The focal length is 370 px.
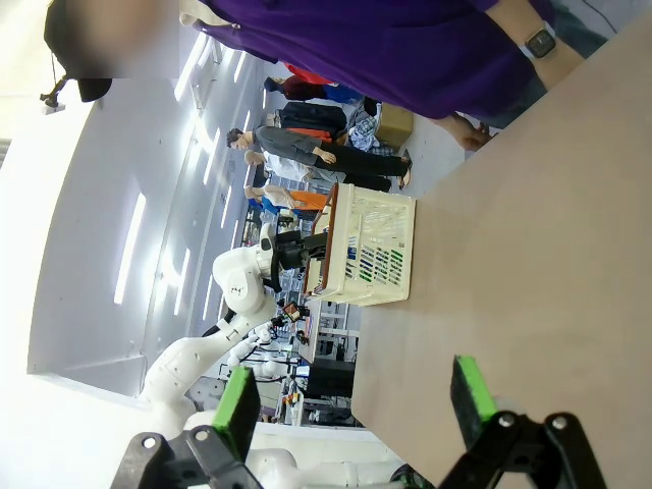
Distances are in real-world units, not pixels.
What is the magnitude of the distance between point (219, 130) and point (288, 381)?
3.941 m

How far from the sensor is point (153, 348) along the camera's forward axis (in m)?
4.381

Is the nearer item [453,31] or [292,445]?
[453,31]

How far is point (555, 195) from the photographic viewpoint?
397mm

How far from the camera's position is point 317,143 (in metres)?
3.226

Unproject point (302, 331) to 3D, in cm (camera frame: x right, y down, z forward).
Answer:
(-27.9, 88.5, 400.1)

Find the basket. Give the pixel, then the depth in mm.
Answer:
(369,257), 829 mm

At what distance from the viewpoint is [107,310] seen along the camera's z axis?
119.80 inches

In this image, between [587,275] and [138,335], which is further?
[138,335]

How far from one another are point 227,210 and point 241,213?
0.253 m

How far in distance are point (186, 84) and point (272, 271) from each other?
12.800ft

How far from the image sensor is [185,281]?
17.534ft

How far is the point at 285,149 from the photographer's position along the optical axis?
10.790ft

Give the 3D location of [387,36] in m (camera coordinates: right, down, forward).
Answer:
(0.092, -0.330, 0.488)

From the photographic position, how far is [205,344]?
891 mm

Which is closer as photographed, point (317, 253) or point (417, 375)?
point (417, 375)

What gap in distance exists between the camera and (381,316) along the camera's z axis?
39.22 inches

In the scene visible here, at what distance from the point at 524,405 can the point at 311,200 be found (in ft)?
13.792
